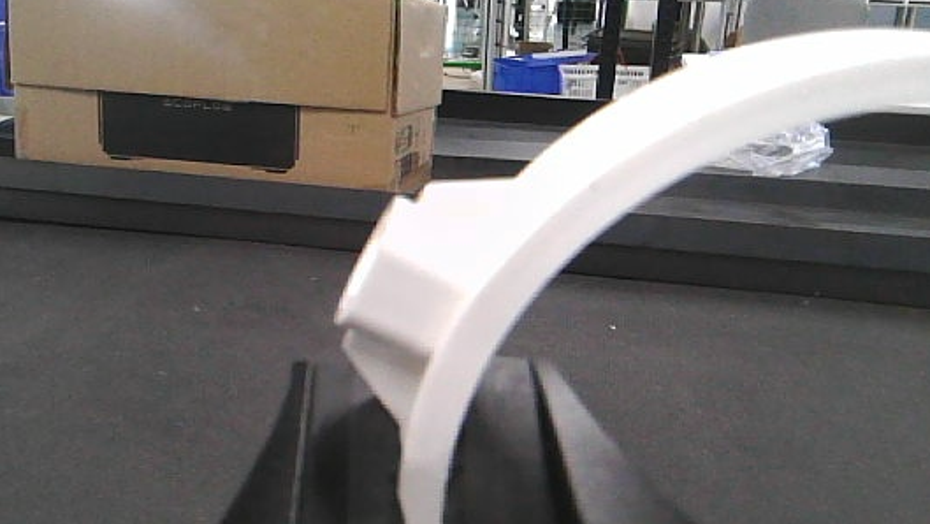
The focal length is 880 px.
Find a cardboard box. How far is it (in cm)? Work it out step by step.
Pixel: (308, 85)
Opposite edges: (12, 70), (440, 93)
Apparent size = sqrt((440 - 12)^2 + (93 - 70)^2) = 429 px
Actual size: about 49.1 cm
Distance = focal length * actual size / apparent size = 880 * 49.1 / 429 = 100.7 cm
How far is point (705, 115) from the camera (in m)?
0.084
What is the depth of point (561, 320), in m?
0.822
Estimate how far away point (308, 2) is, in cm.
91.9
